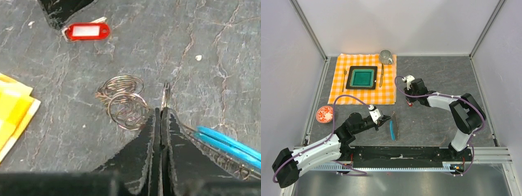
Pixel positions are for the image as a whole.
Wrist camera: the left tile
Which is at a greater distance from the camera, pixel (8,133) or the light-blue strip seen at (243,155)?
[1] the light-blue strip seen at (243,155)
[2] pixel (8,133)

[2] pixel (8,133)

How far is pixel (136,116) from me, looking through this camera?
[1] 6.3 in
[2] 8.8 in
[3] 12.4 in

[3] 12.4 in

If I'm looking through this camera, how far away is pixel (185,55)?
[1] 13.4 in
[2] 25.4 in

[1] 13.4 in

is the camera less than 20 in away from pixel (45,6)
[1] Yes
[2] No

[1] Yes

distance camera pixel (232,91)
[1] 12.3 in
[2] 6.3 in
[3] 23.8 in

[1] 12.3 in

